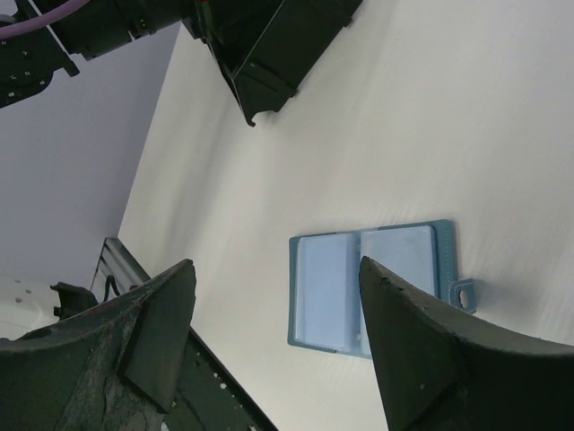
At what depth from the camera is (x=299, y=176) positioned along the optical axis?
369 millimetres

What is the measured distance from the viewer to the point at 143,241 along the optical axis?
2.051 ft

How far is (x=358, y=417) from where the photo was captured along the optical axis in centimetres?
27.4

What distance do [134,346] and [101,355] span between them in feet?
0.05

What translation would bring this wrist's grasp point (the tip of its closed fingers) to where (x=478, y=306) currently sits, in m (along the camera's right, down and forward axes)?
(0.128, 0.037, 0.078)

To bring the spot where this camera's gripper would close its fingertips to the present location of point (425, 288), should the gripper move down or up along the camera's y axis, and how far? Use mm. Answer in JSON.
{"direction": "down", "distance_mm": 29}

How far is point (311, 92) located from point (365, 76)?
6.8 centimetres

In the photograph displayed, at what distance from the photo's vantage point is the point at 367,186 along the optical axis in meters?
0.31

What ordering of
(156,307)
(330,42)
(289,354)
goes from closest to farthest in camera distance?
(156,307)
(289,354)
(330,42)

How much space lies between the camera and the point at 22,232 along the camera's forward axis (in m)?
0.66

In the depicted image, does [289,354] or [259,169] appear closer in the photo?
[289,354]

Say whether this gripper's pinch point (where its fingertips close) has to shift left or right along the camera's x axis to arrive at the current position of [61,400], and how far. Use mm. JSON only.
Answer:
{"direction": "left", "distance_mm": 34}

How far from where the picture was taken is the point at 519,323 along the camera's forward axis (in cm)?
21.0

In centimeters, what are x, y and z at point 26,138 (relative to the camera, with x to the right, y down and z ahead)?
(-46.6, -14.2, 62.1)

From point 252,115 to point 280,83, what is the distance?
0.160 ft

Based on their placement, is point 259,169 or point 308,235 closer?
point 308,235

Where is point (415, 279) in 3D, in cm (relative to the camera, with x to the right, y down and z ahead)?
(9.3, 4.4, 25.3)

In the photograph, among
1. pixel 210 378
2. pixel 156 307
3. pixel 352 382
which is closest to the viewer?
pixel 156 307

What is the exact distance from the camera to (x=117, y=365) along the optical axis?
0.251 ft

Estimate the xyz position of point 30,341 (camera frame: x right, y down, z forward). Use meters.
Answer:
(-0.048, 0.023, 0.065)

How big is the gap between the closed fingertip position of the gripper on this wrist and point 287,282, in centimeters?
21.0

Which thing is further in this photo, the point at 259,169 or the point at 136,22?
the point at 259,169

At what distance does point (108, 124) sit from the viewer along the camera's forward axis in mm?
697

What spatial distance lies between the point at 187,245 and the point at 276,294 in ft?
0.66

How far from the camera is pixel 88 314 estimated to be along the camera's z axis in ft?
0.29

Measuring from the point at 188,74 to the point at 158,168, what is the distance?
6.84 inches
